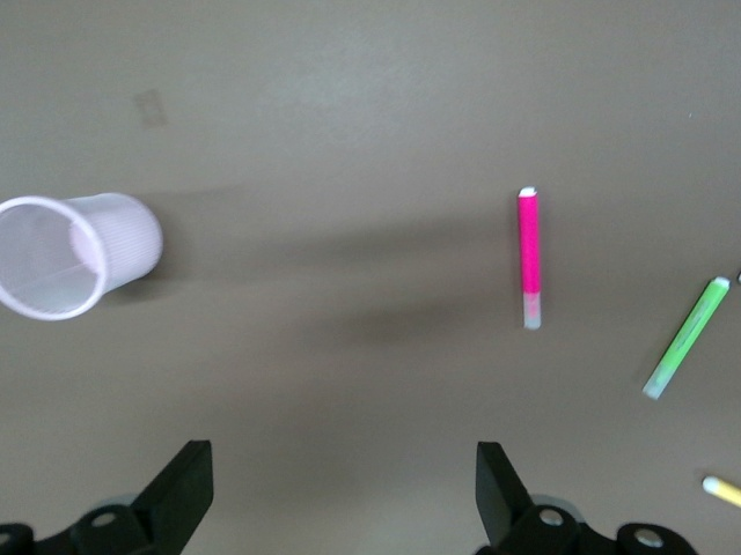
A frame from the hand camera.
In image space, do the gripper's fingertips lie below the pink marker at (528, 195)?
yes
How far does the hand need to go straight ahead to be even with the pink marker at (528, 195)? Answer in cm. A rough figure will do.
24 cm
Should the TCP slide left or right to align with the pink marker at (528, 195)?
right
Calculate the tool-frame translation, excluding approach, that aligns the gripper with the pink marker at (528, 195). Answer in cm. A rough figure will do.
15 cm to the right / 12 cm up
